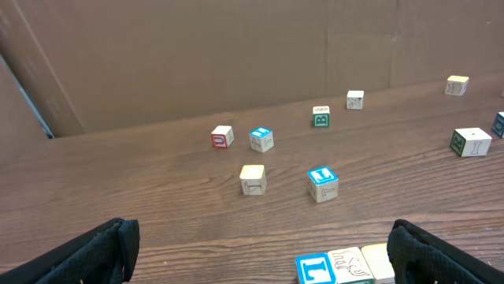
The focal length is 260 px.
my fingertips and the red-faced cube near (223, 138), less than 70 cm apart? Answer in JSON.
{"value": true}
Distance from the jaw tips to the pale cube near (253, 176) along the approach axis (cm)? Answer in JSON.
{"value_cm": 21.3}
Where does the green-faced cube near (320, 110) sit laterally compared with the fingertips (cm)? Answer in JSON. Use signs: + is right.
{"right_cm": 12.5}
Find: distance between gripper tips and the butterfly cube near (323, 181). Answer in cm. Answer in JSON.
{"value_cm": 23.4}
Distance the end effector must still advance to draw level with the green-faced cube near (320, 110) (cm)? Answer in JSON.
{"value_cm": 38.0}
